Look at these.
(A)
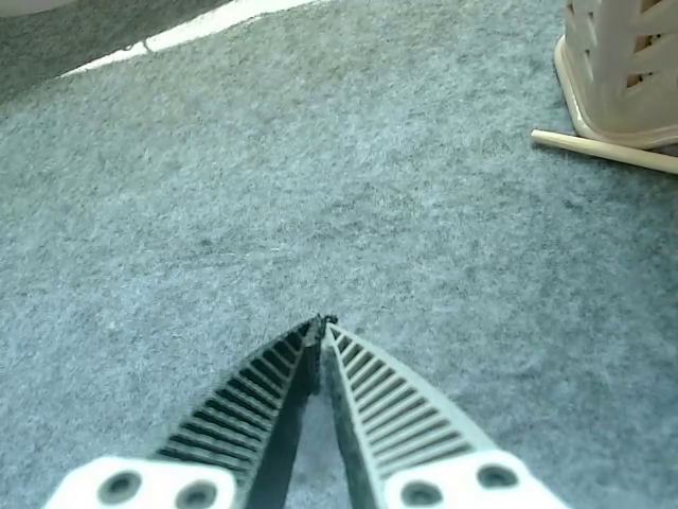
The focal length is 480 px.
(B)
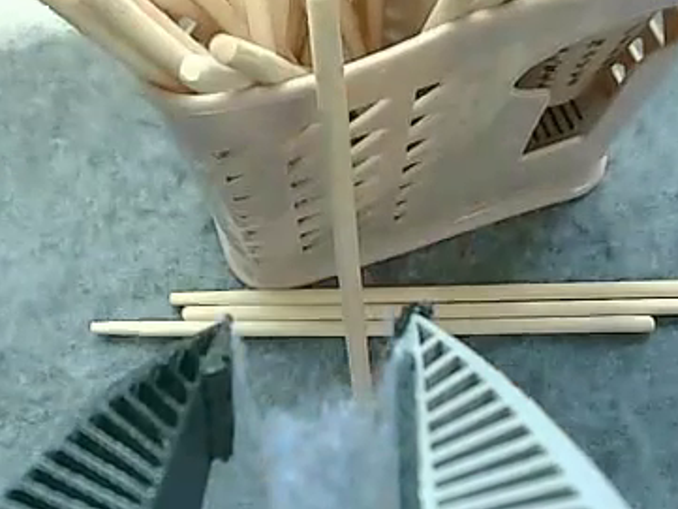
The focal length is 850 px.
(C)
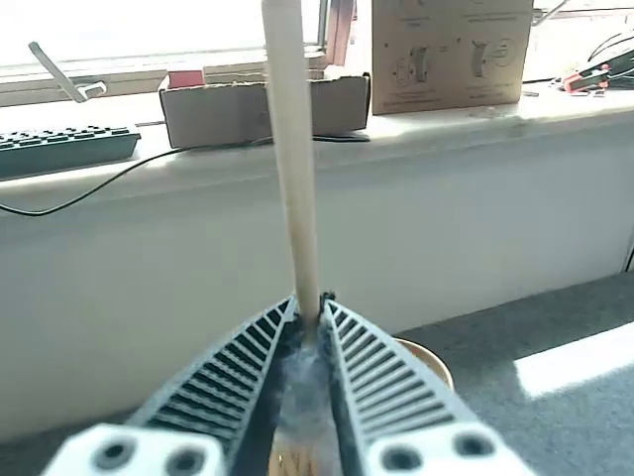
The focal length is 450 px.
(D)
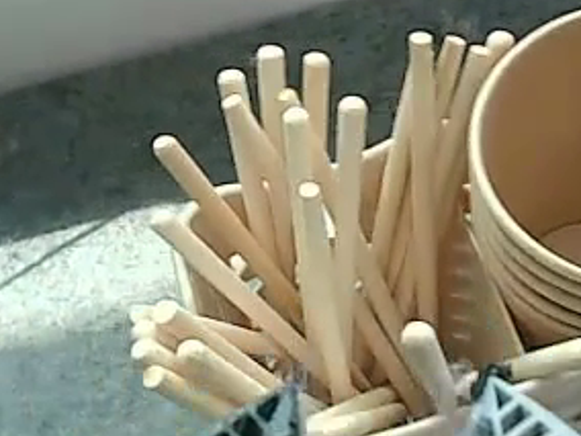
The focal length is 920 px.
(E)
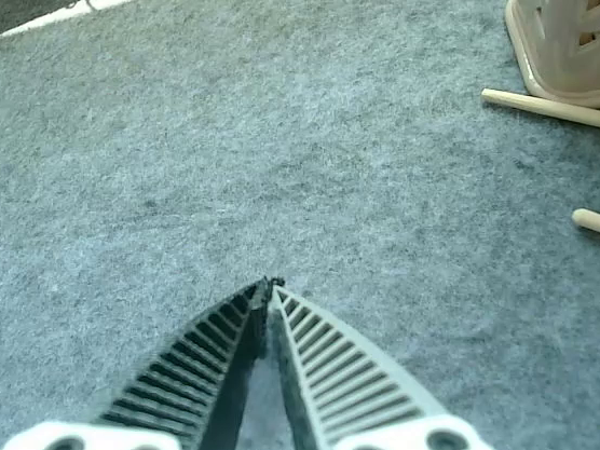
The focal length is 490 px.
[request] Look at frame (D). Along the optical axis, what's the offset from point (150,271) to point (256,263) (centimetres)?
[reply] -18.4cm
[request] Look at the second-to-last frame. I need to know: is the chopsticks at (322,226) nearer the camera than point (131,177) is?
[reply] yes
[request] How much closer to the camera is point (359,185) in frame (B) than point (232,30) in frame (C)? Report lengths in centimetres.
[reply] 53.4cm
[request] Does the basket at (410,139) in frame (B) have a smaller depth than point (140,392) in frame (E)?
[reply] no
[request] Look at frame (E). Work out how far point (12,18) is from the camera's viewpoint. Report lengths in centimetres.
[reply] 37.9cm
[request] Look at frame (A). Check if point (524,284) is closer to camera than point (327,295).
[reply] yes
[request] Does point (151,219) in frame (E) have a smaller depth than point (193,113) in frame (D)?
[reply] yes
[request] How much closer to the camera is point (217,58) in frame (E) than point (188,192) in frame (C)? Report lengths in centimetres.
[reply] 15.5cm
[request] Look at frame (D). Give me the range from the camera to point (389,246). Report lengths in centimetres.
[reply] 23.5cm
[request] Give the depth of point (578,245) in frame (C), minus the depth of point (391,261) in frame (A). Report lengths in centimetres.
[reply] 45.0cm
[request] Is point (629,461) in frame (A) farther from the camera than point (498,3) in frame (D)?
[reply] no
